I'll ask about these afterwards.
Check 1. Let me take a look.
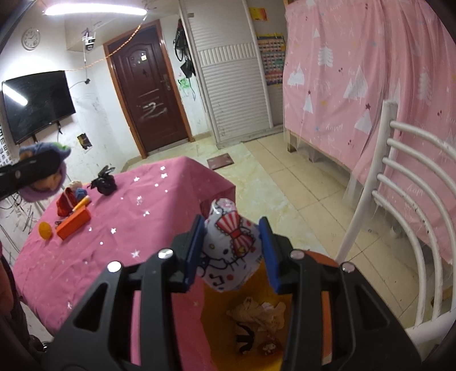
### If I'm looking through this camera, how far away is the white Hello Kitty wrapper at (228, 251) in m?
About 0.10 m

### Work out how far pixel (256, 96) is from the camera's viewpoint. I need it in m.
About 1.93 m

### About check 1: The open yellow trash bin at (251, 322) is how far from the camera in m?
About 0.30 m

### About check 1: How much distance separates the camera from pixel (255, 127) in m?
About 2.15 m

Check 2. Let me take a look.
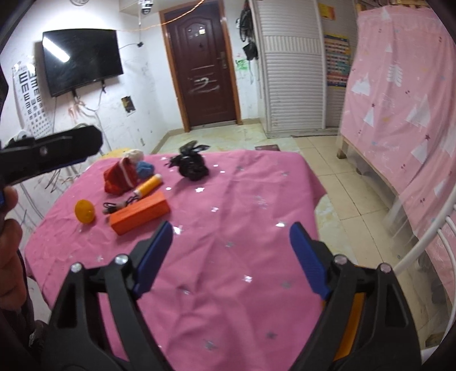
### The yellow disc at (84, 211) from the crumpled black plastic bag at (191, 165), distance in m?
About 0.21 m

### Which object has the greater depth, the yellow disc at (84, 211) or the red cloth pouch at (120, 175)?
The red cloth pouch

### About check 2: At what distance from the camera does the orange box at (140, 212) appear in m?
About 0.21 m

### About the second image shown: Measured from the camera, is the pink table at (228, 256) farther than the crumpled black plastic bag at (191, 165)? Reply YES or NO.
NO

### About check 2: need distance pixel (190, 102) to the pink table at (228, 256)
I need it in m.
About 2.66 m

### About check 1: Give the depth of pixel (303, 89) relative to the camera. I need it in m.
About 1.19 m

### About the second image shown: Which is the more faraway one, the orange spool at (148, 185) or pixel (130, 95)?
Pixel (130, 95)

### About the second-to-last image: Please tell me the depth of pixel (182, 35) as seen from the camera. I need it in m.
About 1.38 m

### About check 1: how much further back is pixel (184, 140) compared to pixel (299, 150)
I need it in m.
About 1.01 m

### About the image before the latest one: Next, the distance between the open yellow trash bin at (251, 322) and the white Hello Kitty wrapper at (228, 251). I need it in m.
About 0.35 m

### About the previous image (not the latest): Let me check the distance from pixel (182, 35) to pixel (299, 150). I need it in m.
About 1.79 m

